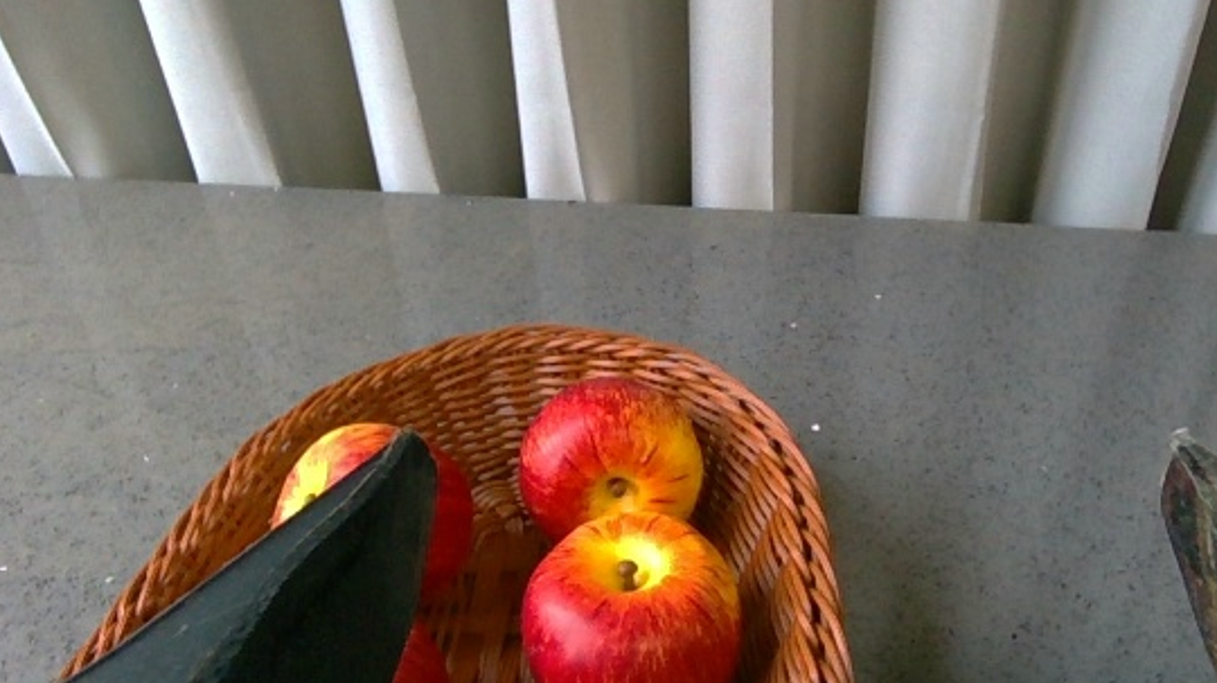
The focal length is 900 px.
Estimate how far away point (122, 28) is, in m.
0.71
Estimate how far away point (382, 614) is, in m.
0.09
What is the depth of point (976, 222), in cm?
68.0
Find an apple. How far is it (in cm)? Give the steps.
Location: (632, 602)
Opposite edges: (521, 628), (740, 628)
Size in the image = 740 − 521 = 219 px
Real size ≈ 6.9 cm
Distance from the camera = focal length × real size / size in the image = 900 × 6.9 / 219 = 28.4 cm
